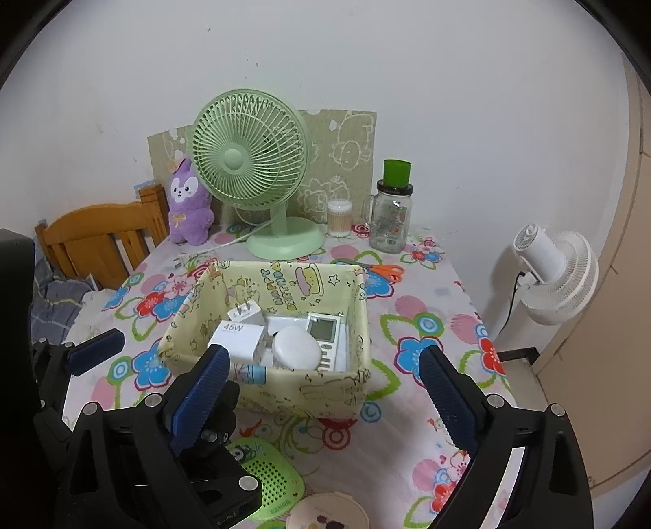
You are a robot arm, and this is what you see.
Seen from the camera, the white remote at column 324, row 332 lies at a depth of 308 mm.
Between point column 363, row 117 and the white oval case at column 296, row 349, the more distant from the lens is point column 363, row 117.
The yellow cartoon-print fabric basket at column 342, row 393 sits 194 mm from the camera.
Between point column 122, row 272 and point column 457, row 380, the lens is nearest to point column 457, row 380.
